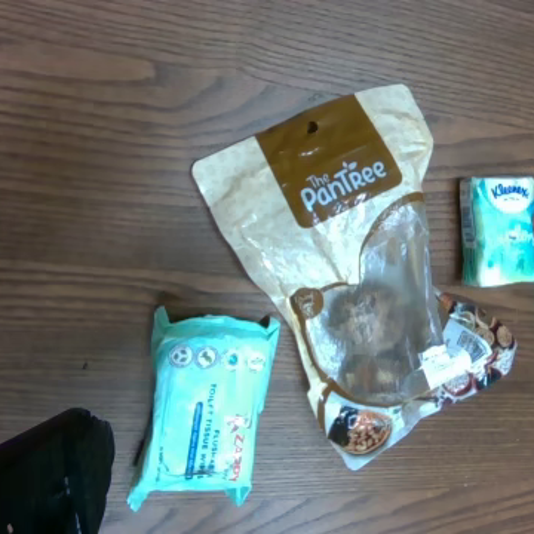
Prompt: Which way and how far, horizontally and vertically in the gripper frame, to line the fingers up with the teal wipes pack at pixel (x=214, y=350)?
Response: 2.8 inches to the left, 4.0 inches down

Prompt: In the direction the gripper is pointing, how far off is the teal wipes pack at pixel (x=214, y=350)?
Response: about 6.7 inches

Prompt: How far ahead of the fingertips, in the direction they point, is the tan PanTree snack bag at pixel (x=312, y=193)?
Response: about 8.1 inches

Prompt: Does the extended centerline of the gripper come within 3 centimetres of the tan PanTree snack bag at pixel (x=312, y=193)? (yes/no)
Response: yes

